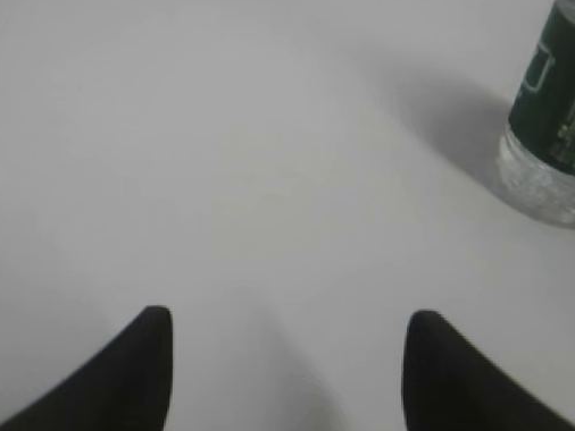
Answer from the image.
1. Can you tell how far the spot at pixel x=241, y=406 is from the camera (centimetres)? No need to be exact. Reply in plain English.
In camera coordinates, the spot at pixel x=241, y=406 has a depth of 17cm.
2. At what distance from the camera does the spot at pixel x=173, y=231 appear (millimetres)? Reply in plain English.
The spot at pixel x=173, y=231 is at a depth of 213mm.
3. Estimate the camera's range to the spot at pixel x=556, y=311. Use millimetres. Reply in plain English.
The camera sees the spot at pixel x=556, y=311 at a depth of 193mm.
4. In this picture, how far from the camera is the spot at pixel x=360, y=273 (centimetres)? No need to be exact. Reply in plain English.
The distance between the lens and the spot at pixel x=360, y=273 is 20cm.
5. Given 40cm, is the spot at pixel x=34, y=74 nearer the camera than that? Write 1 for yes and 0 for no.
1
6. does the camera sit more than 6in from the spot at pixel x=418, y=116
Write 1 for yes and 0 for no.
1
